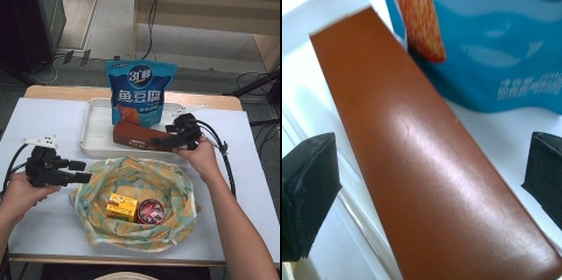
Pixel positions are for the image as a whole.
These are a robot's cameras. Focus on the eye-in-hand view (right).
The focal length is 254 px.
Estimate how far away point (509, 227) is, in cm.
8.8
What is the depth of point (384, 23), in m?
0.162
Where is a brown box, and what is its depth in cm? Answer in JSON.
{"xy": [434, 169], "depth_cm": 10.4}
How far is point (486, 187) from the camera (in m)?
0.096
